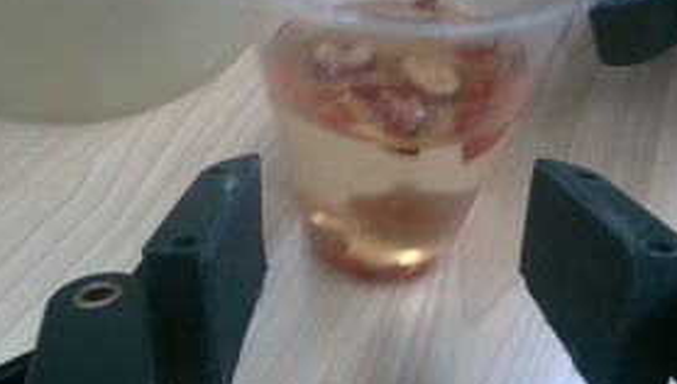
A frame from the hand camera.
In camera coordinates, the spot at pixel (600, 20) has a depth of 12.7 centimetres.
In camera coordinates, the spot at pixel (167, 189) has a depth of 17.2 centimetres.
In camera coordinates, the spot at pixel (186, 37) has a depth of 18.3 centimetres.
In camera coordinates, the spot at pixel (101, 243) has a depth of 16.0 centimetres.
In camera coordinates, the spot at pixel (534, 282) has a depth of 9.5 centimetres.
